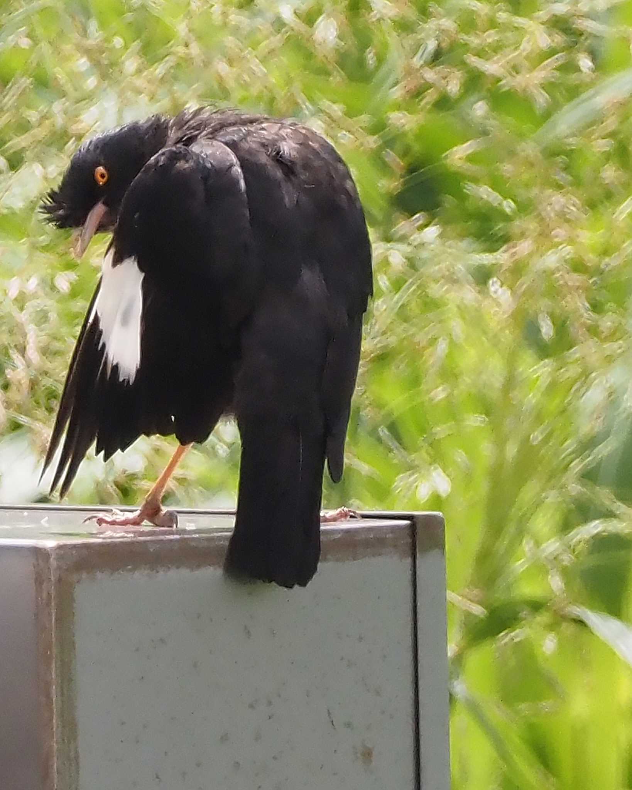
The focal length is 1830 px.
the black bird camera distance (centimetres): 82.8
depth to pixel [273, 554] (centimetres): 73.8
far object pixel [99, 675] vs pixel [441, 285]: pixel [441, 285]
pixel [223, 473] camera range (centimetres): 107.7
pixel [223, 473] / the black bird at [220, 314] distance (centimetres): 26.3
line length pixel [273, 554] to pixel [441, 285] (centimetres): 34.3
